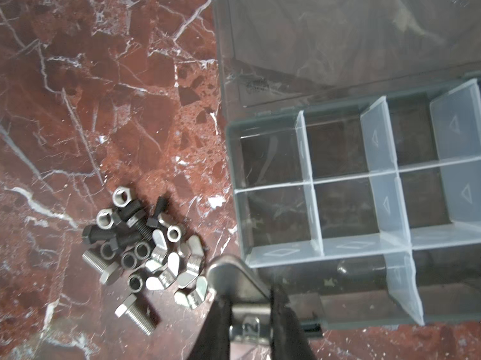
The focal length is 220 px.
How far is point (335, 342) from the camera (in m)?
0.242
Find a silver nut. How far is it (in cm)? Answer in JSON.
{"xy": [122, 196], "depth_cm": 28.2}
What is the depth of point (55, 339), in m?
0.287
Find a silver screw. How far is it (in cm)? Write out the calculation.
Pixel: (129, 308)
Opposite edges: (122, 302), (153, 330)
Apparent size = √((153 − 122)² + (330 − 302)²) = 42 px
Actual size ≈ 4.9 cm
Distance from the camera = focal length × actual size / apparent size = 220 × 4.9 / 42 = 25.7 cm
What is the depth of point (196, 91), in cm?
27.4
